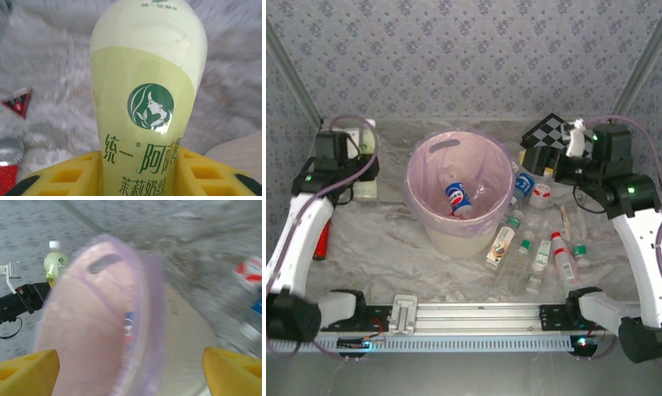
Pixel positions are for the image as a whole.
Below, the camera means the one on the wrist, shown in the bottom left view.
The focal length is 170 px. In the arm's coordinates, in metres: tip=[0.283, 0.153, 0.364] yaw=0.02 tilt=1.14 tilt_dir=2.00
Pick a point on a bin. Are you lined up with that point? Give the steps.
Bin: pixel (120, 318)
Where the gripper would land if it went straight down: (249, 381)
Offset right in the picture ~ -0.200 m
Offset up in the picture ~ 0.139 m
Picture right, in the arm's axes = (cos(yaw), sin(yaw)) = (cos(0.02), sin(0.02)) = (1.000, 0.020)
Picture up, in the arm's axes = (-sin(yaw), cos(yaw)) = (-0.020, 1.000)
Move = offset right * picture right + offset up * picture up = -0.200 * (1.000, 0.020) + 0.139 * (-0.020, 1.000) = (-0.203, 0.135) m
Target = tip + move = (0.283, 0.153) + (-0.203, 0.135) = (0.080, 0.288) m
Length of the move = sqrt((-0.203)**2 + 0.135**2) = 0.244 m
Lined up (within 0.02 m)? 0.244 >= 0.02, so no
